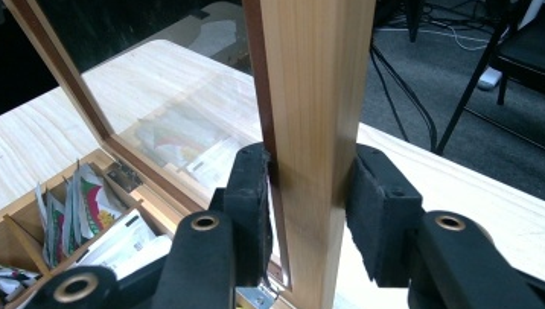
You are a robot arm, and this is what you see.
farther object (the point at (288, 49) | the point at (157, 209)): The point at (157, 209).
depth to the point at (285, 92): 71 millimeters.
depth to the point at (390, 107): 1361 millimeters.
